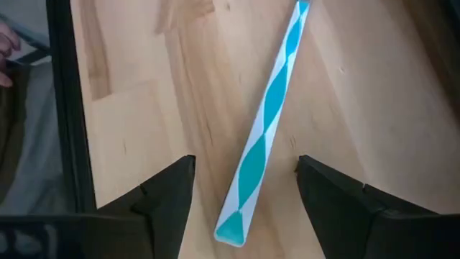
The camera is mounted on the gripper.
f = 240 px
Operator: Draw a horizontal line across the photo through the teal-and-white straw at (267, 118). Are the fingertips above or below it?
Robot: Below.
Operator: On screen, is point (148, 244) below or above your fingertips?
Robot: Below.
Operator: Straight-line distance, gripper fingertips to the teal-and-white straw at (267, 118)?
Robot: Roughly 2.4 cm.
